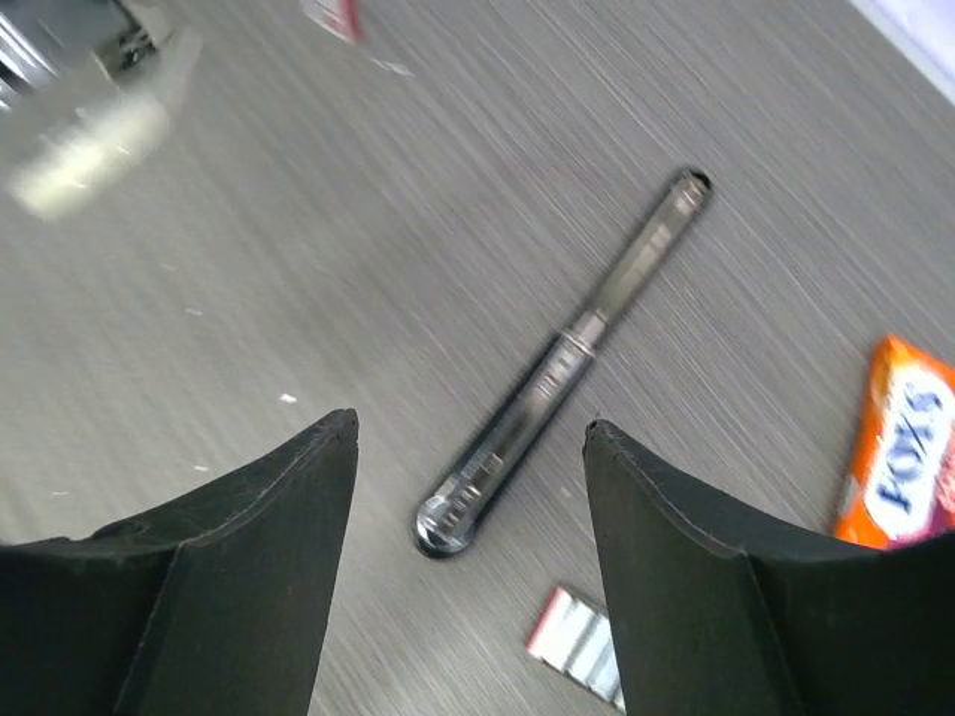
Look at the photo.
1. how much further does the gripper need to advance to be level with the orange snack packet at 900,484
Around 7.5cm forward.
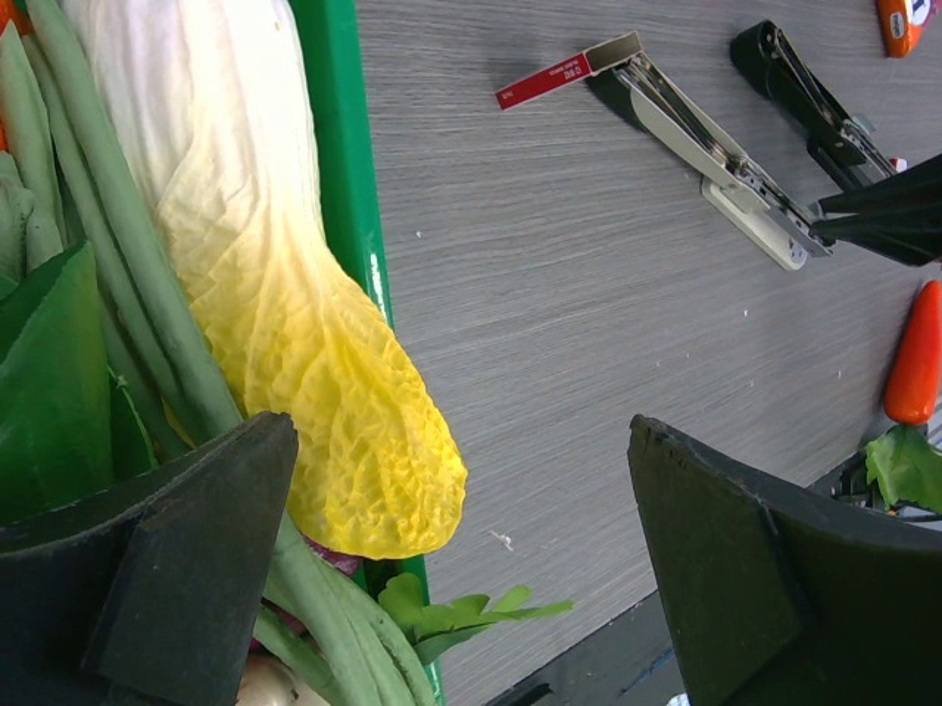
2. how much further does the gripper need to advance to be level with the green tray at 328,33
Around 13.7cm forward.
